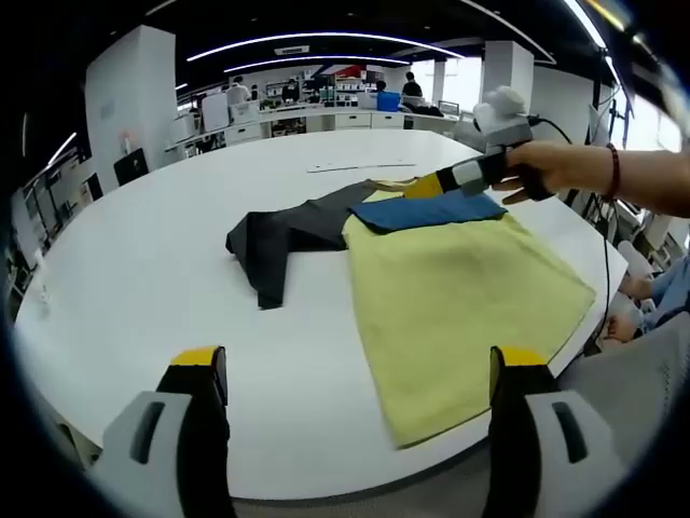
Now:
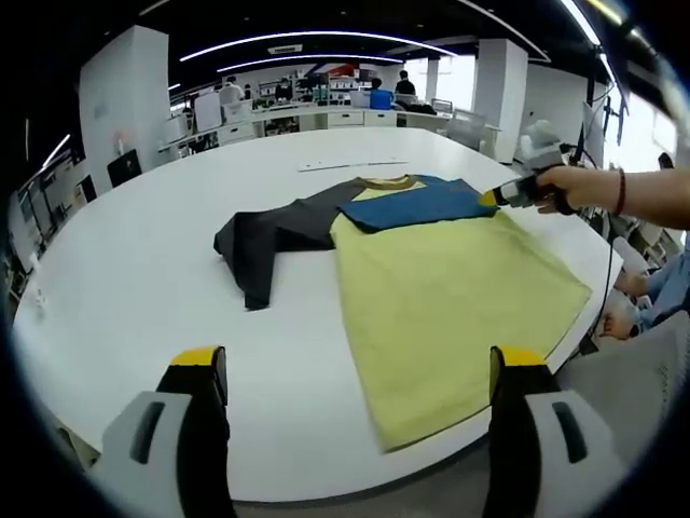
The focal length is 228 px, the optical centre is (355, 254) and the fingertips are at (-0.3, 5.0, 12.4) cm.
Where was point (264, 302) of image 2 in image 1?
[277, 302]
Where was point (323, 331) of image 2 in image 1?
[337, 331]
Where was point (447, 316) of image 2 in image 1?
[456, 317]
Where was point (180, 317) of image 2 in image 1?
[190, 316]
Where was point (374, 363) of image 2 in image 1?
[387, 362]
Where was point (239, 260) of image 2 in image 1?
[252, 260]
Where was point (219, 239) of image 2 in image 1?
[231, 238]
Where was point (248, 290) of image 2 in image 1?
[261, 289]
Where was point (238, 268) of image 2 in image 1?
[251, 267]
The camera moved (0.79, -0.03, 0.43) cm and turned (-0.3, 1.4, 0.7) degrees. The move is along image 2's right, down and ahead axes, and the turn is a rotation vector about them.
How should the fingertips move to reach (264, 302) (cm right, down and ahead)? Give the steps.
Match in image 1: (277, 302)
Lens distortion: small
With the camera's turn undone = (277, 302) rotated by (0.3, -1.4, -0.7) degrees = (271, 302)
Disparity in x = 271 - 264 = 7 px, too small to triangulate
Estimated depth ≈ 22.1 cm
Right of the camera ≈ -9.5 cm
Down from the camera ≈ 5.1 cm
From the fingertips = (right, down, depth) - fingertips = (-9.5, 5.1, 22.1) - (-0.3, 5.0, 12.4) = (-9.2, 0.1, 9.7) cm
Is that point where the fingertips would close? no
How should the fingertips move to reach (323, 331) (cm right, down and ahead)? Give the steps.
Match in image 1: (337, 331)
Lens distortion: small
With the camera's turn undone = (337, 331) rotated by (0.3, -1.4, -0.7) degrees = (332, 330)
Disparity in x = 332 - 323 = 9 px, too small to triangulate
Estimated depth ≈ 20.1 cm
Right of the camera ≈ -2.9 cm
Down from the camera ≈ 7.2 cm
From the fingertips = (right, down, depth) - fingertips = (-2.9, 7.2, 20.1) - (-0.3, 5.0, 12.4) = (-2.6, 2.2, 7.7) cm
Is that point where the fingertips would close? no
